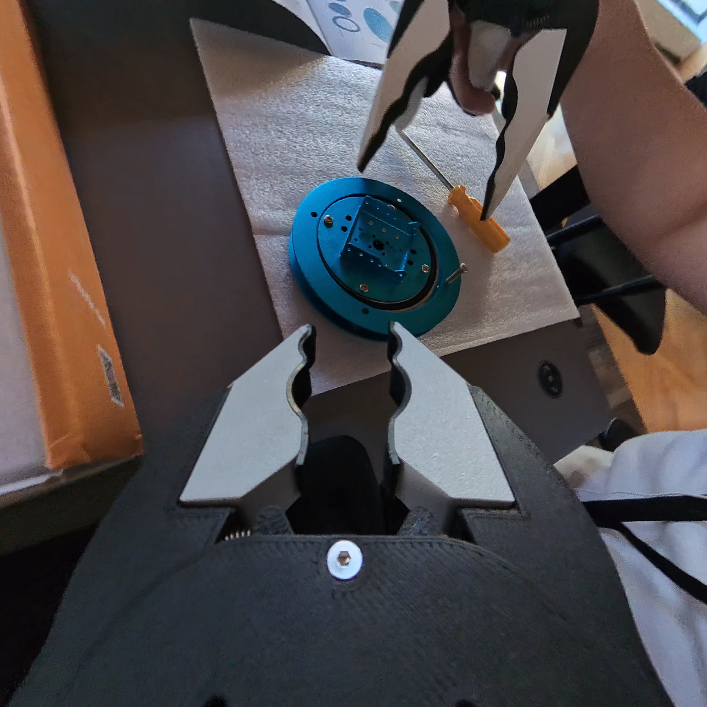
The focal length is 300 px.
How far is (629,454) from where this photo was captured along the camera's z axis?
0.281 m

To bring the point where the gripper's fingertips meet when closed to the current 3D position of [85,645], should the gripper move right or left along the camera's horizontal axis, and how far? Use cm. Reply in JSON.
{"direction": "left", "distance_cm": 4.0}

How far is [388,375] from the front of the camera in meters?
0.200

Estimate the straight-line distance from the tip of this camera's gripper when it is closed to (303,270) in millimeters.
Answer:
48

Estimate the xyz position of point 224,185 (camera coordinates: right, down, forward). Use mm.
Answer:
(-81, -106, 188)

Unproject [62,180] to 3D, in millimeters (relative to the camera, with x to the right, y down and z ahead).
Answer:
(-119, -71, 121)

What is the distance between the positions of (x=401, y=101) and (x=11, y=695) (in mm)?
329

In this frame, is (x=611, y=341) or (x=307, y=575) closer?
(x=307, y=575)

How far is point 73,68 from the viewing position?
0.168 meters

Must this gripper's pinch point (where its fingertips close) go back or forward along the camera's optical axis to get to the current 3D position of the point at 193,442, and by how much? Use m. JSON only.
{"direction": "back", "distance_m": 0.077}

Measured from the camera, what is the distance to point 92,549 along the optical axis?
55 mm

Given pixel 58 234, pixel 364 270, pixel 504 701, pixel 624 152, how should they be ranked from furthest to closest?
pixel 624 152 > pixel 364 270 > pixel 58 234 > pixel 504 701

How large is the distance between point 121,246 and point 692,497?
0.414m

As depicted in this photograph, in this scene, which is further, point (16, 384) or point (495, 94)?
point (495, 94)

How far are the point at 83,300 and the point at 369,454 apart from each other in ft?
0.495

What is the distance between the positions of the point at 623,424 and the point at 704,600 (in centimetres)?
36.1

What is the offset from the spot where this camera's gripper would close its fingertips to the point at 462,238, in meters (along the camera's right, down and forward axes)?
(0.098, -0.089, 0.114)

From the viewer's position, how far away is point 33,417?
6.6 centimetres

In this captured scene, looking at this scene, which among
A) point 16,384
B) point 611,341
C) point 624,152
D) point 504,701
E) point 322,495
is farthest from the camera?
point 611,341

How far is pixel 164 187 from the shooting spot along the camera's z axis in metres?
0.171

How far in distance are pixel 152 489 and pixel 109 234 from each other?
0.496 feet

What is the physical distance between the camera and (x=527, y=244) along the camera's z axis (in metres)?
0.308

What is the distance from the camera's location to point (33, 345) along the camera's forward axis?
0.064 meters

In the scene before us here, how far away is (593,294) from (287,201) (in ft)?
3.428

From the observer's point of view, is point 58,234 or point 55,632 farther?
point 58,234

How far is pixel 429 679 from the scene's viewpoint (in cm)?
3.9

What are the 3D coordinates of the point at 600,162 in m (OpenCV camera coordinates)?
(0.235, -0.182, 0.282)
